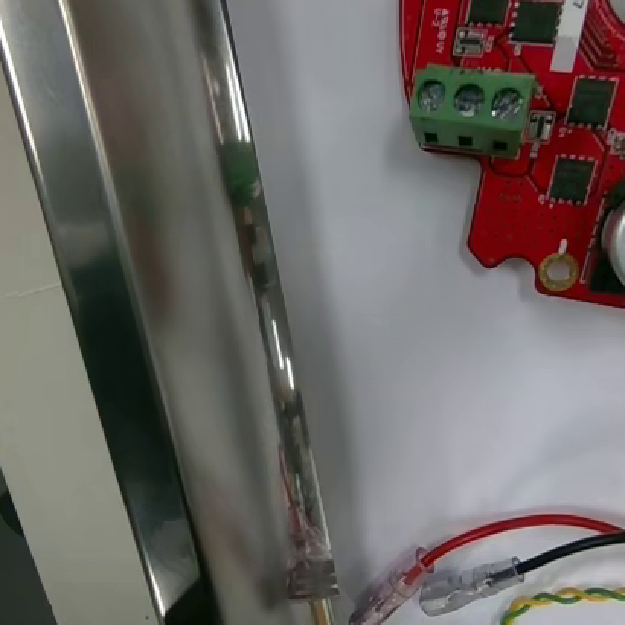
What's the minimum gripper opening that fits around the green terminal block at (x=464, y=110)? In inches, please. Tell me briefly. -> The green terminal block at (x=464, y=110) is roughly 0.6 in across.
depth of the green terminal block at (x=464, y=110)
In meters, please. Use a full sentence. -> The green terminal block at (x=464, y=110) sits 0.082 m from the camera.
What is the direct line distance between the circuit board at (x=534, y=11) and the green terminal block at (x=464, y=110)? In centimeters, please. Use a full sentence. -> The direct distance between the circuit board at (x=534, y=11) and the green terminal block at (x=464, y=110) works out to 2.0 cm.
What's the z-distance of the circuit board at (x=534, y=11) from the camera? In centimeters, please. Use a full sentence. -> The circuit board at (x=534, y=11) lies at roughly 8.5 cm from the camera.
